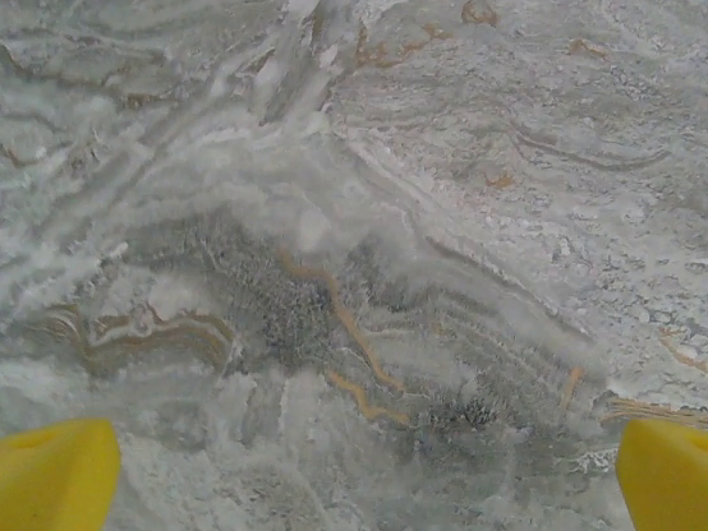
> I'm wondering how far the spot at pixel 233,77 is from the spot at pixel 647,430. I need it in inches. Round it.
7 in.
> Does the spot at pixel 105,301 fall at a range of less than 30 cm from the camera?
Yes.
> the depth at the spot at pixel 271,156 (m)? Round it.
0.19 m.
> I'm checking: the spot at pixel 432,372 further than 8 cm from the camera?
Yes.
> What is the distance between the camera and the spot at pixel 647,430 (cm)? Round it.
8 cm.
